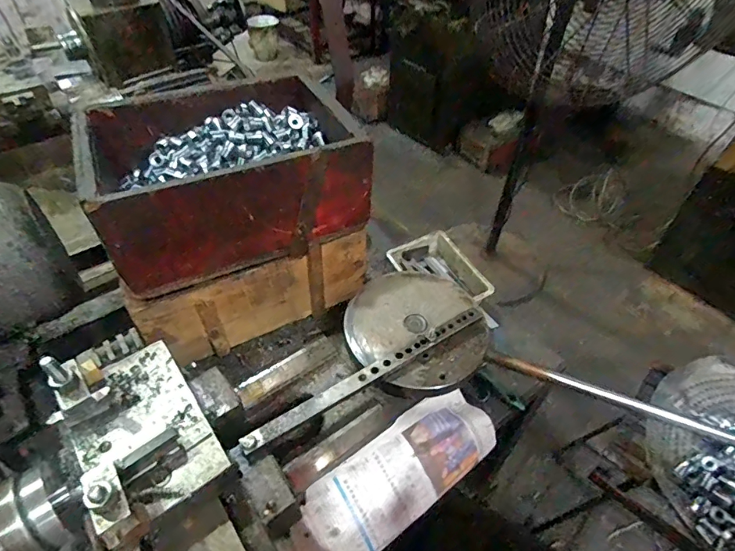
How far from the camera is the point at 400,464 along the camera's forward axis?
0.58m

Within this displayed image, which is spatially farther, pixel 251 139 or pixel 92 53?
pixel 92 53

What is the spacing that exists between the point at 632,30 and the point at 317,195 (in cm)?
98.7

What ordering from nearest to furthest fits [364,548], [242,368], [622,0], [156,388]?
1. [156,388]
2. [364,548]
3. [242,368]
4. [622,0]

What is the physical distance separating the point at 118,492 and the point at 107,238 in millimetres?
275

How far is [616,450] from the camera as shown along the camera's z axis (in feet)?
2.30

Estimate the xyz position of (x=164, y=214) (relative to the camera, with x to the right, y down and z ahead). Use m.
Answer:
(-0.236, -0.071, 0.521)

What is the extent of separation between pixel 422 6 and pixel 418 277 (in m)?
1.89

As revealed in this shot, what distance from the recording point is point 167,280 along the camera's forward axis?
586 mm

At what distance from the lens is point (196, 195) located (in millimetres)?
526

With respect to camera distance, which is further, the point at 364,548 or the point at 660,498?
the point at 660,498

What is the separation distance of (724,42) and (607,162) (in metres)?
1.00

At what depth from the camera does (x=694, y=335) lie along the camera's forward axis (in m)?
1.81

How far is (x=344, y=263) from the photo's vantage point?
72.7 cm

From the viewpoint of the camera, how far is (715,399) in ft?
2.45

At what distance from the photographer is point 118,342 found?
53.8 cm

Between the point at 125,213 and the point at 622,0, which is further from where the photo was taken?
the point at 622,0

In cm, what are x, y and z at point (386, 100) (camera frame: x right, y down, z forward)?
(11.3, -105.1, 268.7)

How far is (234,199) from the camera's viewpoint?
0.56 m

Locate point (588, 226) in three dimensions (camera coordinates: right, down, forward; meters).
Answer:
(1.128, -0.247, 2.285)

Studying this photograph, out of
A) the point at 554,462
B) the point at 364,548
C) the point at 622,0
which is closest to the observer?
the point at 364,548

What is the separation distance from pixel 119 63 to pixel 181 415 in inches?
38.51

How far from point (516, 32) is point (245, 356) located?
69.94 inches
